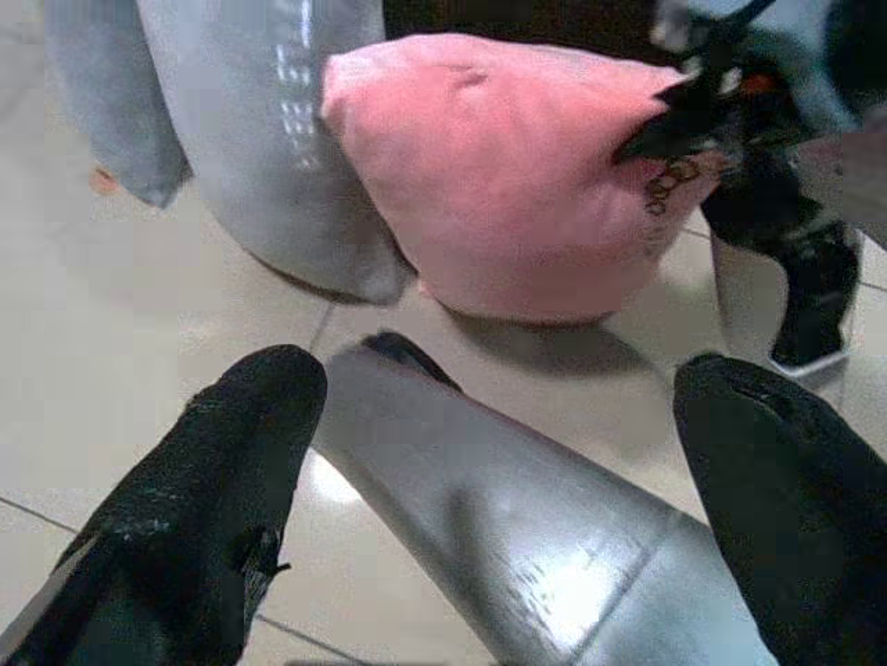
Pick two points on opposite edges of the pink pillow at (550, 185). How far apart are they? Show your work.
Real size ≈ 26.4 cm
Edges: (351, 159), (695, 205)
Apparent size = √((695 − 351)² + (205 − 159)²) = 347 px
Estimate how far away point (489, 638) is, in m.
0.158
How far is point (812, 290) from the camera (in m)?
0.421
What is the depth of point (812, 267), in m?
0.409
